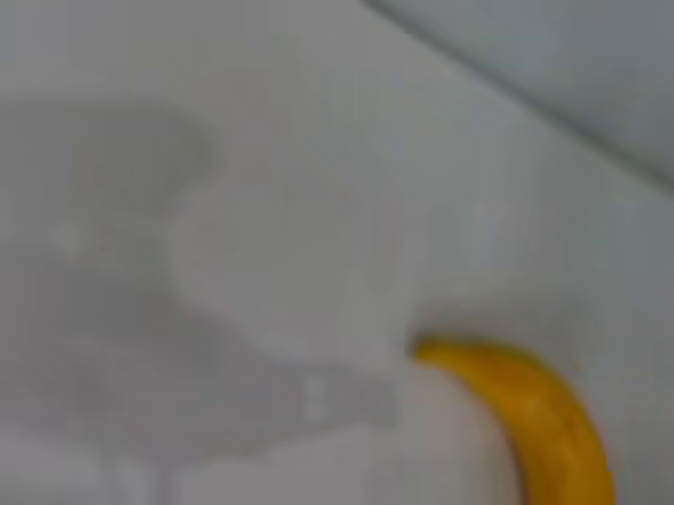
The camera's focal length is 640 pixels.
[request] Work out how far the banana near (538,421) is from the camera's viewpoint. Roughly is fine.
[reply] 298 mm.
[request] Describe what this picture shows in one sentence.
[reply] A blurry view of a curved yellow banana, cut off by the bottom edge, on a pale grey surface with soft shadows and a dark line across the top right corner.
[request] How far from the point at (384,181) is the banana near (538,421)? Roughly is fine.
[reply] 134 mm.
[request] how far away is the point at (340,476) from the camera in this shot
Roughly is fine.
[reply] 290 mm.
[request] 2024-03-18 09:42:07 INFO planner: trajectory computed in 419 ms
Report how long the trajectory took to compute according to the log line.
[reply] The trajectory took 419 ms to compute.
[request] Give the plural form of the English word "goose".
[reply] Geese.
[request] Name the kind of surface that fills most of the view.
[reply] A plain, pale grey surface.
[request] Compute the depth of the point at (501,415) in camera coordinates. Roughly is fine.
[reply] 316 mm.
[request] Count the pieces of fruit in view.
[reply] Just one.
